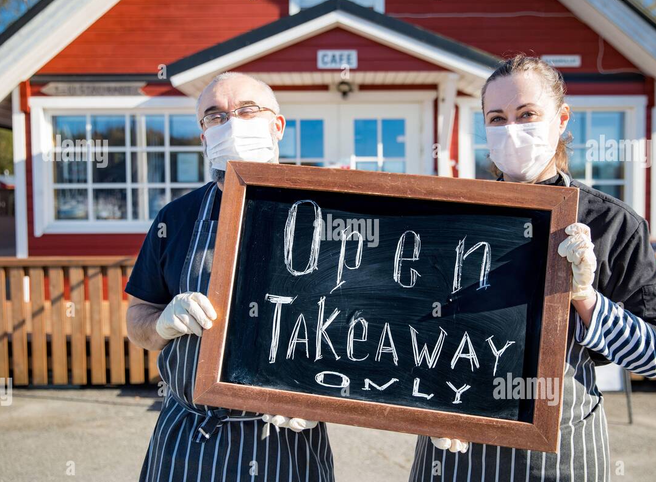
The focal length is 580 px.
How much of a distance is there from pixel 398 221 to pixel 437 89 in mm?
6654

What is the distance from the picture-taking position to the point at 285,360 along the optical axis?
65.6 inches

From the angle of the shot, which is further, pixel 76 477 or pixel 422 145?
pixel 422 145

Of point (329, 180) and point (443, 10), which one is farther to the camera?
point (443, 10)

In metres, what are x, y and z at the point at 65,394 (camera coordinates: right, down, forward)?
(-2.53, 1.48, 5.63)

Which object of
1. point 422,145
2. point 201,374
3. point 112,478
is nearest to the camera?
point 201,374

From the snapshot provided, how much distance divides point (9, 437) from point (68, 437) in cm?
48

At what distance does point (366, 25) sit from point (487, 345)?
6.02 metres

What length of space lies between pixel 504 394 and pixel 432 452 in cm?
33

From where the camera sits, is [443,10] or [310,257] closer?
[310,257]

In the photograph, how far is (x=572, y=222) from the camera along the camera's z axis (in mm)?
1535

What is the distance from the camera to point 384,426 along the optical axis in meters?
1.56

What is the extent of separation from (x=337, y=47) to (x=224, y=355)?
615 centimetres

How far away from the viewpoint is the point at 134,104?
842cm

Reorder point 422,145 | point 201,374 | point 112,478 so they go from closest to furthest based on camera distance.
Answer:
1. point 201,374
2. point 112,478
3. point 422,145

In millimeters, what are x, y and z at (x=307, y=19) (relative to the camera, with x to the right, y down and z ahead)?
(-236, -2623, 6996)

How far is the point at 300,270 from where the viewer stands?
5.66ft

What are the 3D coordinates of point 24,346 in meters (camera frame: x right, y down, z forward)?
(-2.98, 1.04, 5.76)

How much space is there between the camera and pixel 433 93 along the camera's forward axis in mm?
7909

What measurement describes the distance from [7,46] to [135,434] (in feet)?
19.7

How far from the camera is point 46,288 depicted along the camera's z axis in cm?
899

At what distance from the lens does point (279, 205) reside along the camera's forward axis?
1.74 metres

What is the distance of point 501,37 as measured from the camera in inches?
329
